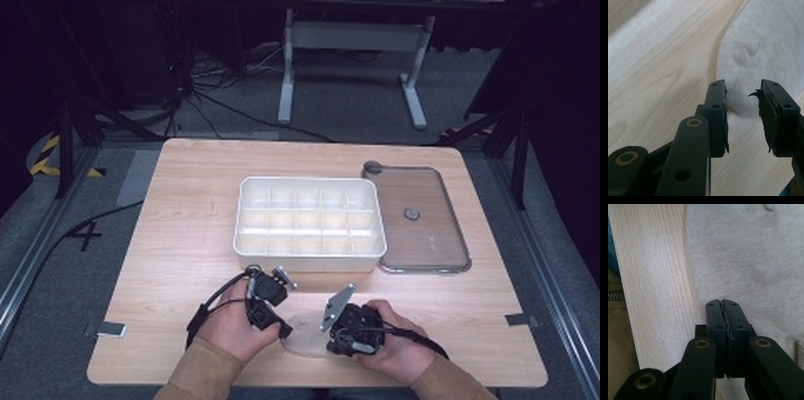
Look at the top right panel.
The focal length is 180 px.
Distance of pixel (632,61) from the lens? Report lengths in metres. 0.120 metres
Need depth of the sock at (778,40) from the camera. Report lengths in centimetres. 13.0 centimetres
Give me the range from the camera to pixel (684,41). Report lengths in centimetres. 12.4 centimetres
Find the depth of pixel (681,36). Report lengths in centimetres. 12.4 centimetres
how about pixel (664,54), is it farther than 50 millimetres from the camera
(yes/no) yes
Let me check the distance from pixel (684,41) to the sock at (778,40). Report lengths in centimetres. 7.1 centimetres
